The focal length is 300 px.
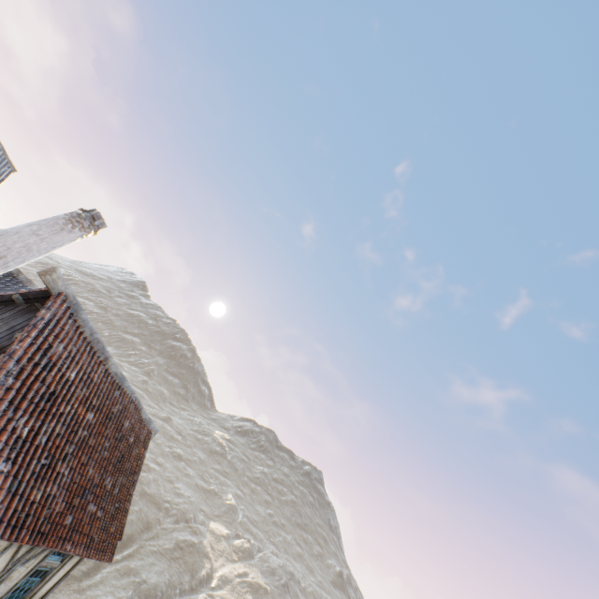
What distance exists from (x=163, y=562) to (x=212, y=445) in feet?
149

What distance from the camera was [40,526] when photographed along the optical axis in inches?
232

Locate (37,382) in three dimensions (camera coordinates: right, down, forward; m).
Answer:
(-5.01, 1.58, 5.73)

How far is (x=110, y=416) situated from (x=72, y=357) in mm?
2651

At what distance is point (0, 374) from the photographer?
4934 millimetres

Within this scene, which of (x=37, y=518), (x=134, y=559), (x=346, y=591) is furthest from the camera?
(x=346, y=591)

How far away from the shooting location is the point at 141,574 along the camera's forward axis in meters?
28.3

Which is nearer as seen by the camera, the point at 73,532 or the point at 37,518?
the point at 37,518

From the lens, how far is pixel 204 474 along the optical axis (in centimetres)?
6000

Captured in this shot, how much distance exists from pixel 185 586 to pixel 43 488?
121 feet

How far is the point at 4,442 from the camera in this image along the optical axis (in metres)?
5.07

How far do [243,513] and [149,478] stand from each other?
82.2 ft

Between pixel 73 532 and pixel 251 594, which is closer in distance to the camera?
pixel 73 532

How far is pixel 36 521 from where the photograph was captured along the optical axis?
19.0 ft

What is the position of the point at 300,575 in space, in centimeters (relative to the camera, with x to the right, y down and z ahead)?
(26, 5039, 5475)

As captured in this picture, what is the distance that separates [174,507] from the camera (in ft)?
136

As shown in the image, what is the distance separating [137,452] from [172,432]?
207 feet

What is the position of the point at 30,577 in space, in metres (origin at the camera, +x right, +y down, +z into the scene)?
(-6.13, 6.32, 6.82)

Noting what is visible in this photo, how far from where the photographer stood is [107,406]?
324 inches

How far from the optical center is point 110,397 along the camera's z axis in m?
8.43

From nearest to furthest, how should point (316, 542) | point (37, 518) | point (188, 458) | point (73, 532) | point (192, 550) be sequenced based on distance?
point (37, 518) < point (73, 532) < point (192, 550) < point (188, 458) < point (316, 542)

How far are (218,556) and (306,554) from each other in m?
37.3

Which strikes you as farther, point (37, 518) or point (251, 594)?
point (251, 594)
